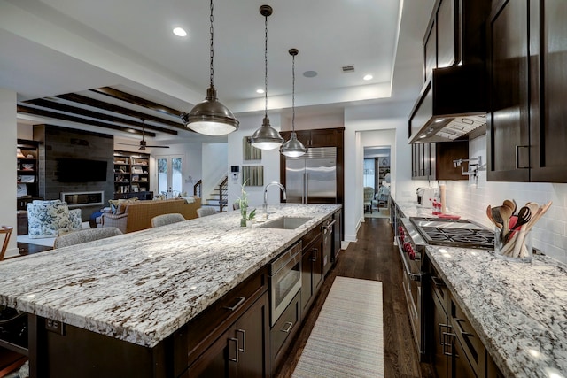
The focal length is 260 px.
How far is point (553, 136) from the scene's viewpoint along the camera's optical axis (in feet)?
3.02

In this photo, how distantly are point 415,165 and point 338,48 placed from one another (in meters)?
2.32

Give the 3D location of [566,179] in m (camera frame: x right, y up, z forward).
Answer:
(0.92, 0.03, 0.85)

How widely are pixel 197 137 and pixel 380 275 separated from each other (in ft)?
28.1

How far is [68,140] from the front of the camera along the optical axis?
8156mm

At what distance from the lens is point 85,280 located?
112cm

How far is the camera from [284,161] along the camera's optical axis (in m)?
5.98

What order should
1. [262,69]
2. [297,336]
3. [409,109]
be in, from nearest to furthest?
[297,336] < [262,69] < [409,109]

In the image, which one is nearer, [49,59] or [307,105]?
[49,59]

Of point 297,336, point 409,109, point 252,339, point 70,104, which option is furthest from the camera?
point 70,104

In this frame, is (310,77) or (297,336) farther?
(310,77)

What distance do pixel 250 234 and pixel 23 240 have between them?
266 inches

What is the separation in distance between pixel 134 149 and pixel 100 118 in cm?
480

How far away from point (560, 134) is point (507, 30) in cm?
66

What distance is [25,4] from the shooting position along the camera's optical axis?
2.69 metres

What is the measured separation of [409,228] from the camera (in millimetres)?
2424

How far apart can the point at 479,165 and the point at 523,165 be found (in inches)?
65.2

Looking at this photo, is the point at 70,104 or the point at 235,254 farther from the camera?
the point at 70,104

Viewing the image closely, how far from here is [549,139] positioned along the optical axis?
94 centimetres

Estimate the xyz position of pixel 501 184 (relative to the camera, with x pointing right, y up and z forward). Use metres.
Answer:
(1.69, 0.03, 2.03)

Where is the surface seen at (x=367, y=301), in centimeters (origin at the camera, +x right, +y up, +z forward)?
(90, -121, 284)

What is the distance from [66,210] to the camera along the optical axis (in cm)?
618

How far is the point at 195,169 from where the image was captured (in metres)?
11.7
